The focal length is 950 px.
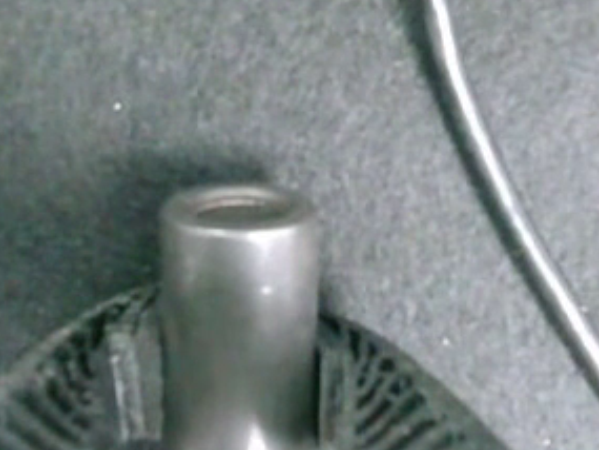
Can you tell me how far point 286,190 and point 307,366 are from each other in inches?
0.85

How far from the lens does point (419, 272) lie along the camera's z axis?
0.13 metres

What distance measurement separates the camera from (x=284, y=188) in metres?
0.12

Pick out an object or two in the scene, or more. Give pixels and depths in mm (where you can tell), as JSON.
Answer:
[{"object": "cable", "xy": [476, 125]}, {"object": "dark grey sleeve", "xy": [238, 308], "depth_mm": 108}]

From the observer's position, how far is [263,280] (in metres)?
0.11

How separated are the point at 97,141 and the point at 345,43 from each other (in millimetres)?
35

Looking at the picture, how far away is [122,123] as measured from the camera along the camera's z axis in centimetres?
12.4

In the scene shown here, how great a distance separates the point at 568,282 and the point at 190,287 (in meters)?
0.05

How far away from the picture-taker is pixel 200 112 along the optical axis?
0.406ft

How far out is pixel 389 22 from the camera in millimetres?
122

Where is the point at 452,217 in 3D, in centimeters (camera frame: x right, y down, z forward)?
(2.0, -0.1, 12.5)

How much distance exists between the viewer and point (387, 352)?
11.4 cm

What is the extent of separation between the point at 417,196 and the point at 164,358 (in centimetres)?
3.9

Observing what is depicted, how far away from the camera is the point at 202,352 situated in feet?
0.36

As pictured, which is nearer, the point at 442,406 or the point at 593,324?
the point at 442,406

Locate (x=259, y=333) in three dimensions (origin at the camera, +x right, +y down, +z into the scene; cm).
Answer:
(-0.5, 1.2, 11.0)
